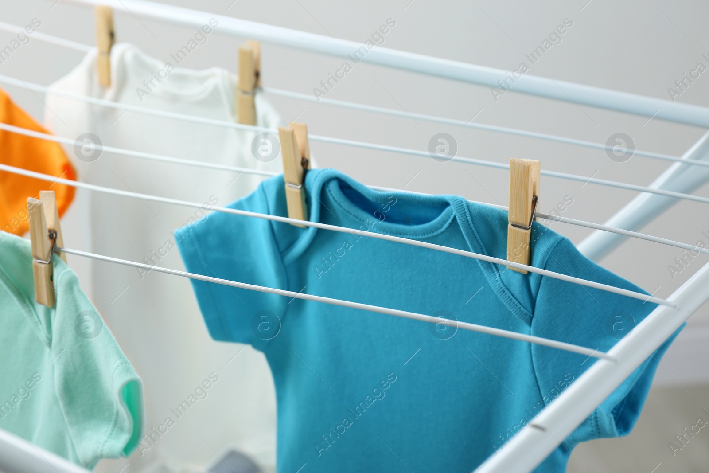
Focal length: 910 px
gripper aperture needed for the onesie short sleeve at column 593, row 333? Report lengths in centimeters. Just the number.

9.0

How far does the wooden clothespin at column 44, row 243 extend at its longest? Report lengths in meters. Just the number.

0.071

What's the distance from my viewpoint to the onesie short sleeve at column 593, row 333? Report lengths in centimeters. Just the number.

56.7

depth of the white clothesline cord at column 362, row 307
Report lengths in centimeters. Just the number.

51.7

